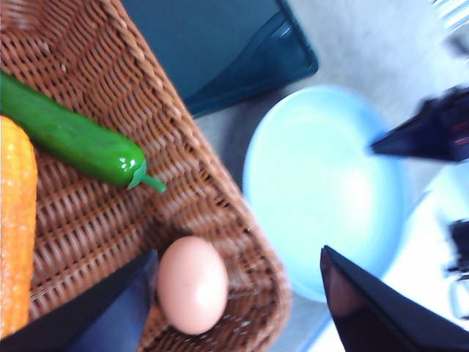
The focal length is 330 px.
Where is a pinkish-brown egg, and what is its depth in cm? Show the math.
Position in the image: (192, 285)
Opposite edges: (192, 236), (192, 334)
Apparent size = 334 - 236 = 98 px
Actual size ≈ 6.0 cm
Depth = focal length × actual size / apparent size = 330 × 6.0 / 98 = 20.2 cm
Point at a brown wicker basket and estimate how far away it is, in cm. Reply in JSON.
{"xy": [96, 219], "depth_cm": 22.3}
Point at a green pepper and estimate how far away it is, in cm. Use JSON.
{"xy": [73, 139], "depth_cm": 19.9}
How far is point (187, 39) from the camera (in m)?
0.321
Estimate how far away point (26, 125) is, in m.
0.193
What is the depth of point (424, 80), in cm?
61.1
